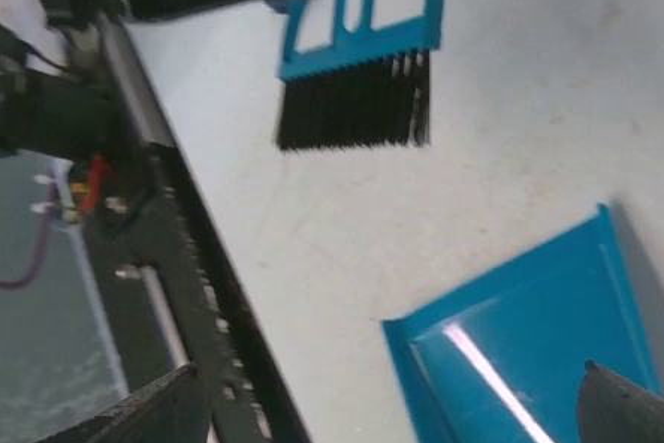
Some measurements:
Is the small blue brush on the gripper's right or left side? left
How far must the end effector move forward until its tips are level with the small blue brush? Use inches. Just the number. 5.4
